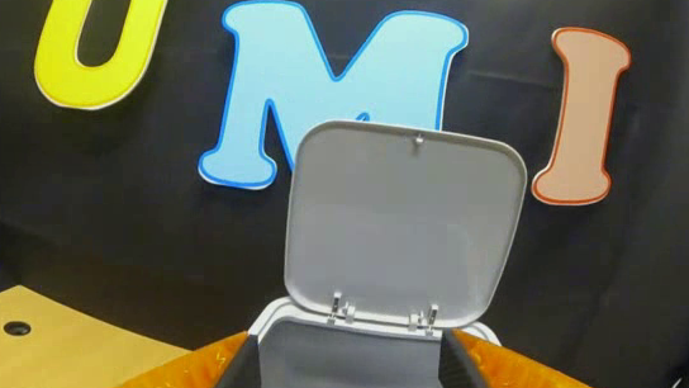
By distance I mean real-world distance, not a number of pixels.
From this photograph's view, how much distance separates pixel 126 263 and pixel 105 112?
0.283 meters

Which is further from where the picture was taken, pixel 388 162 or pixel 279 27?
pixel 279 27

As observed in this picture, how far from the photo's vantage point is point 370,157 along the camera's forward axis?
299 millimetres

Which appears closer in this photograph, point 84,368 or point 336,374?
point 336,374

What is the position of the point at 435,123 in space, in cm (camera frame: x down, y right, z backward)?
(-10.2, 11.7, -50.0)

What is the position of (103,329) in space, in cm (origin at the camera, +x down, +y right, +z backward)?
(30.0, -45.7, -62.7)

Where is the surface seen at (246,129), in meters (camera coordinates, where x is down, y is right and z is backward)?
(-0.097, -0.133, -0.524)

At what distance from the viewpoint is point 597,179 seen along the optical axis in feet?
1.739

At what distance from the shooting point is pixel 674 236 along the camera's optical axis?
50.7 centimetres

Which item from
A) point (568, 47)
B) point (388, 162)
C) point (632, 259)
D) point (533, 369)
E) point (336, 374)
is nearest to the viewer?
point (533, 369)

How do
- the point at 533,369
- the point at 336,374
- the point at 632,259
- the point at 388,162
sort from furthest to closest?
the point at 632,259, the point at 336,374, the point at 388,162, the point at 533,369

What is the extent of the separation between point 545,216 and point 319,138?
415 millimetres

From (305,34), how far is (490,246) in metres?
0.386

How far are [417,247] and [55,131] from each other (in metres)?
0.629

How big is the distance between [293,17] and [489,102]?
0.299 m

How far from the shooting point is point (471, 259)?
1.035ft

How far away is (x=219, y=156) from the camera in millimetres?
536

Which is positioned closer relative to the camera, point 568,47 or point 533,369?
point 533,369

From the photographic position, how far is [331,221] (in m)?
0.320

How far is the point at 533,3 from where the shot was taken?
1.562 ft

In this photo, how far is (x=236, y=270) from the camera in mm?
579

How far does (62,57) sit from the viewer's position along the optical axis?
0.516 metres

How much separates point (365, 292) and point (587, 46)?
501 mm
